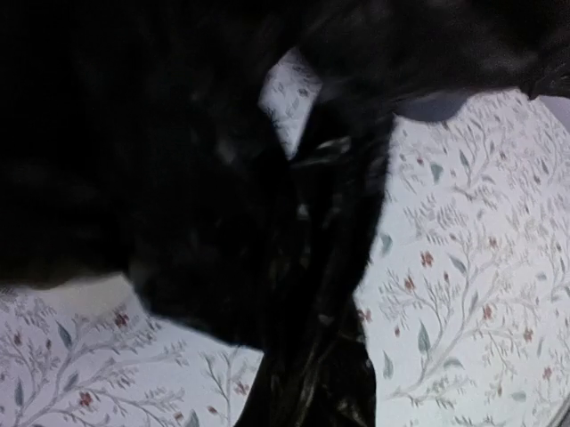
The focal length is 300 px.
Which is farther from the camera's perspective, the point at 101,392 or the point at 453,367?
the point at 453,367

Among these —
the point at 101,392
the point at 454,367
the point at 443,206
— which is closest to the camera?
the point at 101,392

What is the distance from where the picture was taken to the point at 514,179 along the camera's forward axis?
356 mm

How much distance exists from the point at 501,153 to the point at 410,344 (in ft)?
1.08

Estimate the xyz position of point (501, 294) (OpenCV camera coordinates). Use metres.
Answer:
(0.251, 0.098, 0.276)

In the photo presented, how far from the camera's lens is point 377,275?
282mm

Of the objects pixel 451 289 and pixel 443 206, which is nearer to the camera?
pixel 451 289

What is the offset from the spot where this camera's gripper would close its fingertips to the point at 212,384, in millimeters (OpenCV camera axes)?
(-60, 99, 133)

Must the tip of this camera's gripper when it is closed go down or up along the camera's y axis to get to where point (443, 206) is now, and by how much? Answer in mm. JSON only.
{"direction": "up", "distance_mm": 55}

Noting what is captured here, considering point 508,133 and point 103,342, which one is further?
point 508,133

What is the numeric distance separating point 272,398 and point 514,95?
0.68m

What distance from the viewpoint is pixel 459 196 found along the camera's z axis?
33.3 cm

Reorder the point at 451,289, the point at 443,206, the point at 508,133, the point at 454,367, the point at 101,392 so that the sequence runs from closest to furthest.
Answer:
the point at 101,392
the point at 454,367
the point at 451,289
the point at 443,206
the point at 508,133

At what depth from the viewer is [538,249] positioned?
12.01 inches

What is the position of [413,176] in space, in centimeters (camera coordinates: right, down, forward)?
(15.8, -4.0, 34.1)

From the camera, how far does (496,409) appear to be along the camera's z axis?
21.5 centimetres

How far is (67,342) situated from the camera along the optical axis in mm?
227

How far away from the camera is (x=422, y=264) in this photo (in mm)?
290

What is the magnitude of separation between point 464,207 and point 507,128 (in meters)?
0.23

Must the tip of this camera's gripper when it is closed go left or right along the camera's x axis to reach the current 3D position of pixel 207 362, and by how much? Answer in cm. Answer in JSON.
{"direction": "left", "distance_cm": 6.6}

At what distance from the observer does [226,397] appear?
8.77 inches

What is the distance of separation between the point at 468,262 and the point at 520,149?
10.25 inches

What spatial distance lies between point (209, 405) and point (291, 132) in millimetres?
304

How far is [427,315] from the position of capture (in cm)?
26.5

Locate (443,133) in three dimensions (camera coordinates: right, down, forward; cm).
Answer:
(22.8, -10.7, 38.1)

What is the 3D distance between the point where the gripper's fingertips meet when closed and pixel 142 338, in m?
0.20

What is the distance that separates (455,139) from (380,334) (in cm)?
29.4
